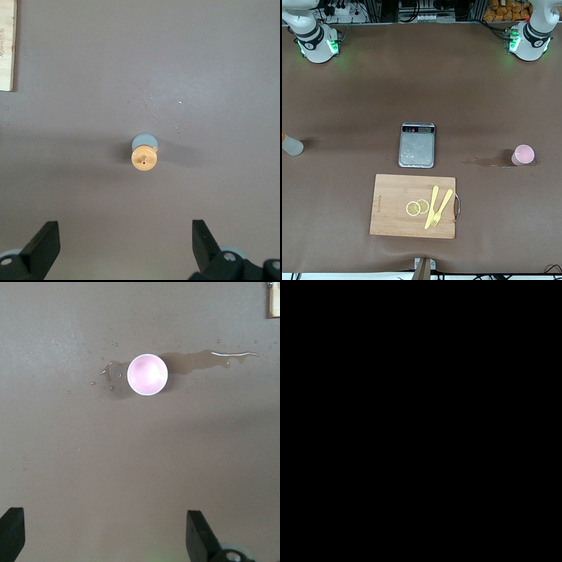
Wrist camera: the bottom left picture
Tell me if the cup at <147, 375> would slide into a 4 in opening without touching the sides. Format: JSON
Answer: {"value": true}
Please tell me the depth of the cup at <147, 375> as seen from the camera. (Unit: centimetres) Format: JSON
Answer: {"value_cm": 55.7}
